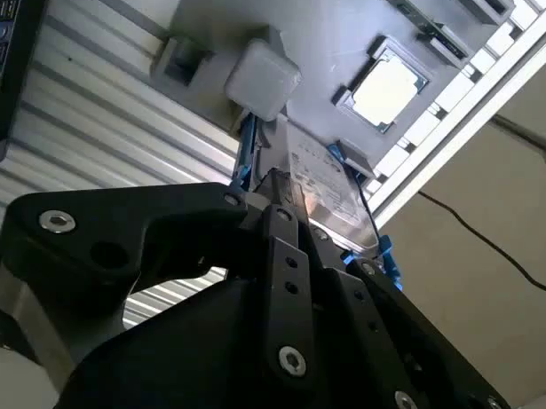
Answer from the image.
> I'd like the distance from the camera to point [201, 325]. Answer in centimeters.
About 7.3 cm.
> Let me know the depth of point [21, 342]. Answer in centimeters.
About 7.6 cm.
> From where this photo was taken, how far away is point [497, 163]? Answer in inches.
About 52.8 in.
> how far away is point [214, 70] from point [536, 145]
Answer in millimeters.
About 488 mm.
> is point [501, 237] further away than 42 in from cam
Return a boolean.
True
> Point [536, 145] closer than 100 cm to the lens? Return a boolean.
True
